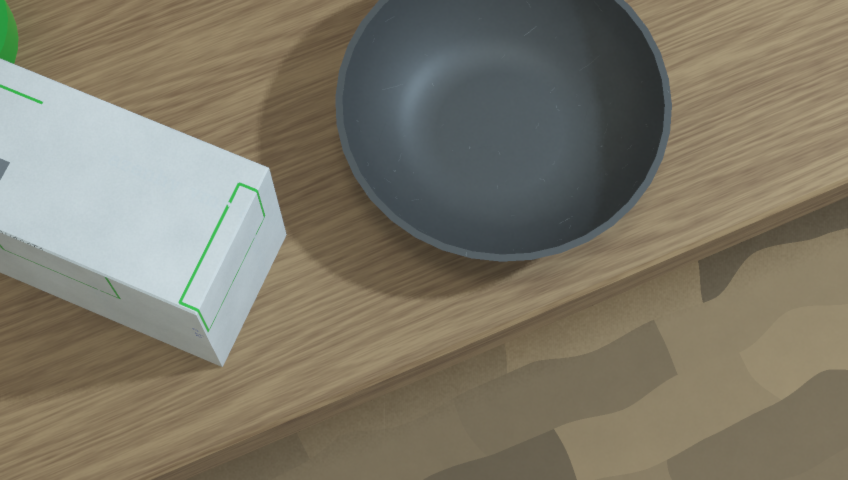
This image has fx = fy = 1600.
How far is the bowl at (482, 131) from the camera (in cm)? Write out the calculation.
Real size ≈ 13.8 cm
Edge pixels: (338, 131), (669, 131)
Apparent size = 669 − 338 = 331 px
Distance = focal length × real size ÷ apparent size = 1600 × 13.8 ÷ 331 = 66.7 cm
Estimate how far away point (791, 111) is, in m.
0.707
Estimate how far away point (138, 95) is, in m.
0.710
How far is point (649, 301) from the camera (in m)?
1.448
